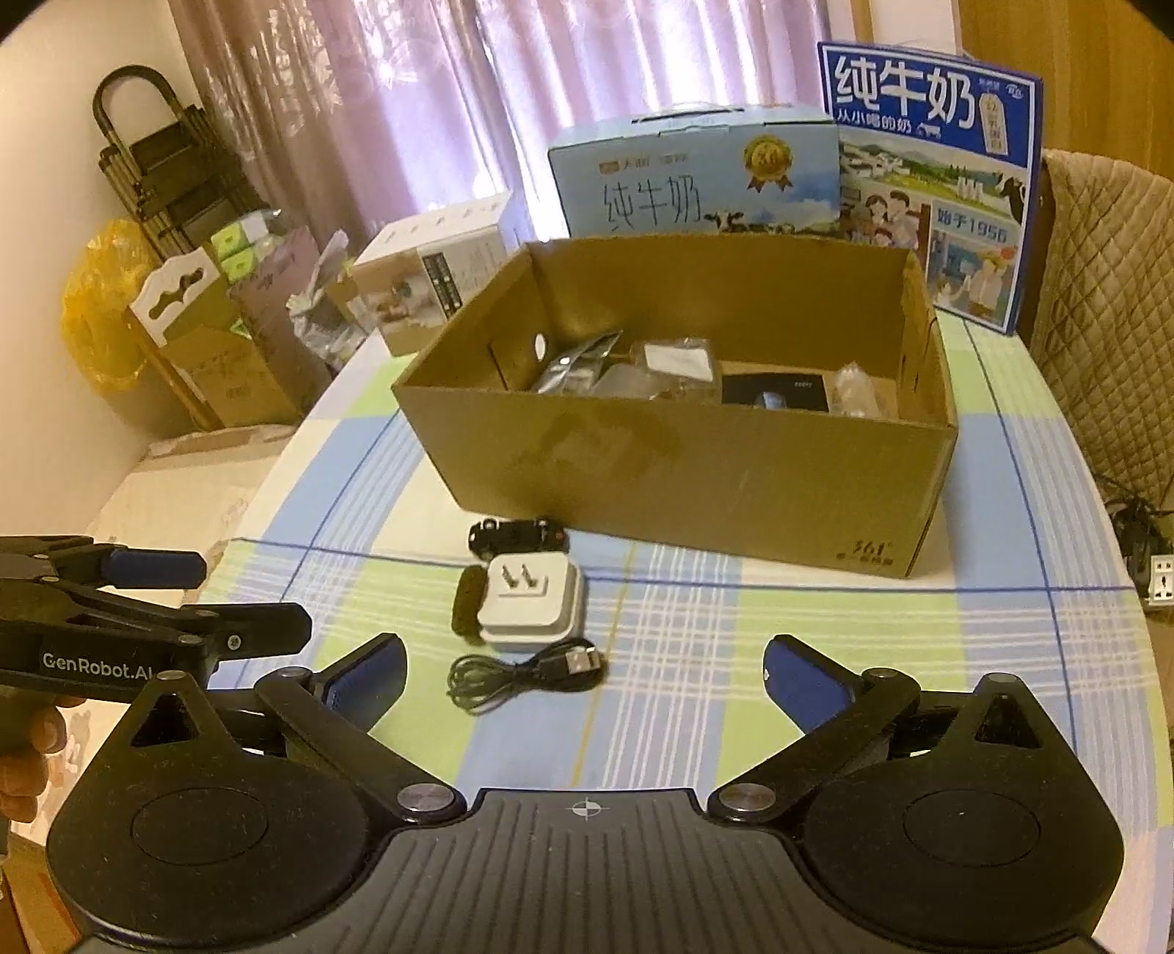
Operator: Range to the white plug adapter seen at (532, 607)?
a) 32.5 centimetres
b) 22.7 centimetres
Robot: a) 32.5 centimetres
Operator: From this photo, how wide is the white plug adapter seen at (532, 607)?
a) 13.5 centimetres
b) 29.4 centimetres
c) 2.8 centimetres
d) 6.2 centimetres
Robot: d) 6.2 centimetres
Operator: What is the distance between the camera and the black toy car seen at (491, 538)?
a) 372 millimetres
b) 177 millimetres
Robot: a) 372 millimetres
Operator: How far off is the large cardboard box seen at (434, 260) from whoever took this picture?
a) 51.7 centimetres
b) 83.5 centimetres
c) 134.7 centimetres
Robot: a) 51.7 centimetres
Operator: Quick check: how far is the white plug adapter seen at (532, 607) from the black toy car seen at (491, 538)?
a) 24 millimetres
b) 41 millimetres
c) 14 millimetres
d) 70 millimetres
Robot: d) 70 millimetres
